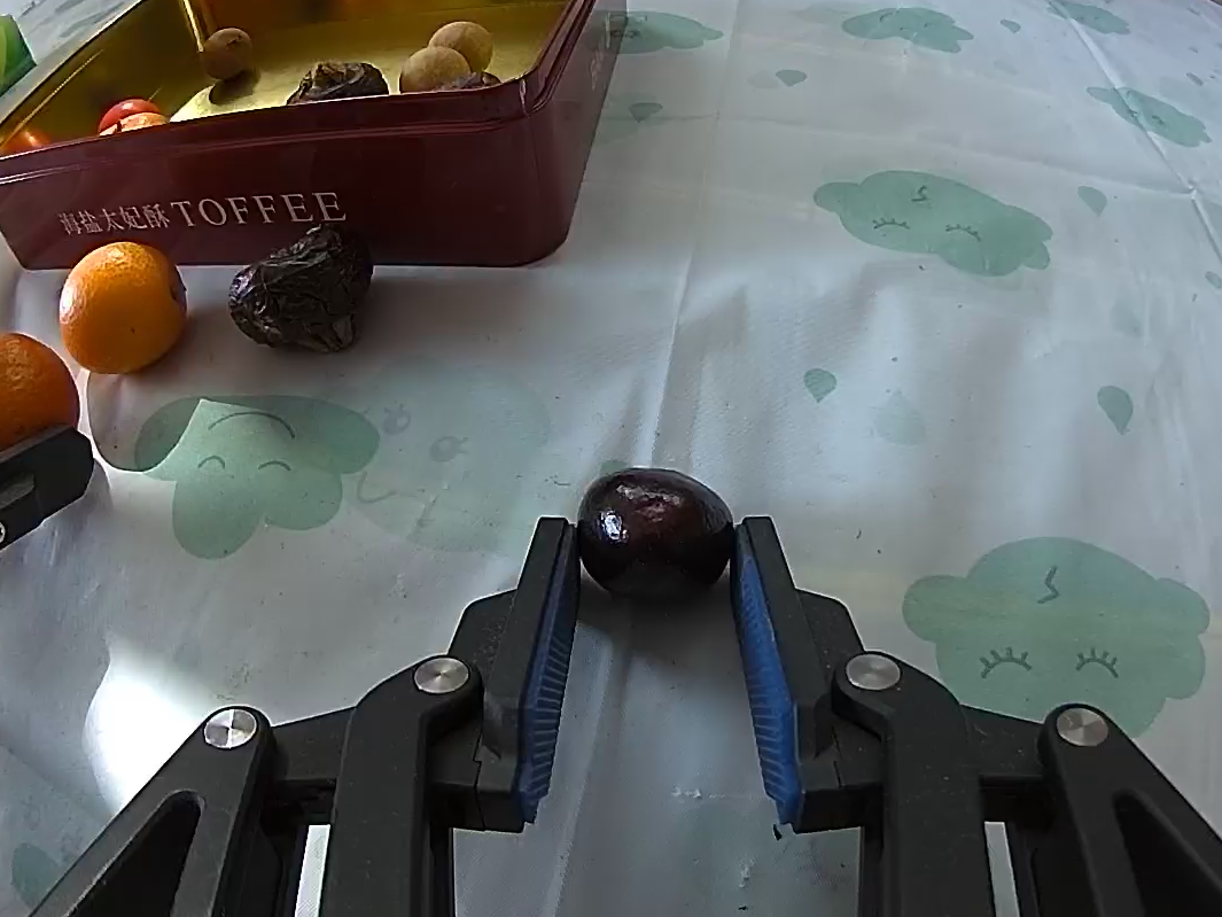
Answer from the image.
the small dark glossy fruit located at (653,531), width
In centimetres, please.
Best guess: 2.6 centimetres.
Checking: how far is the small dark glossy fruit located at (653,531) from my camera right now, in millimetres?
Estimated at 112 millimetres.
